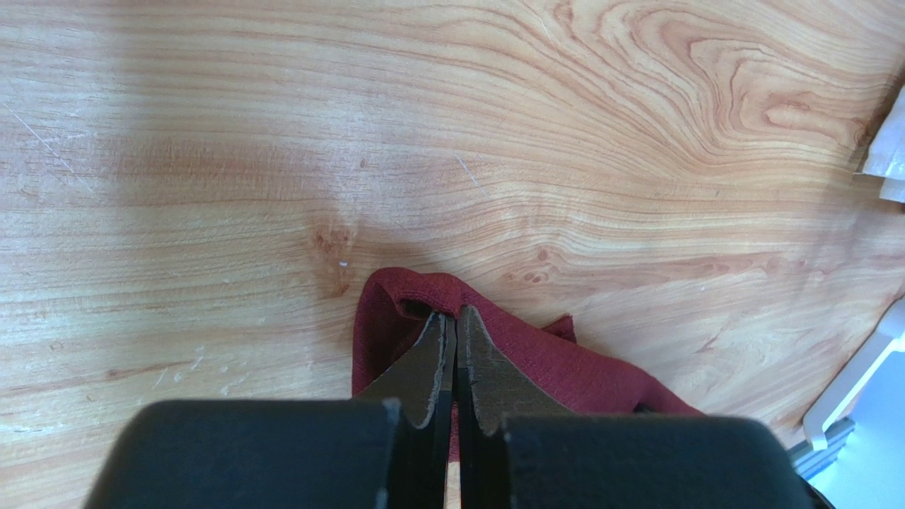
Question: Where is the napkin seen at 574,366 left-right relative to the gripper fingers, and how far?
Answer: Probably 0.055 metres right.

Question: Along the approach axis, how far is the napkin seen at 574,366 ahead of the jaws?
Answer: I'd say 0.019 metres.

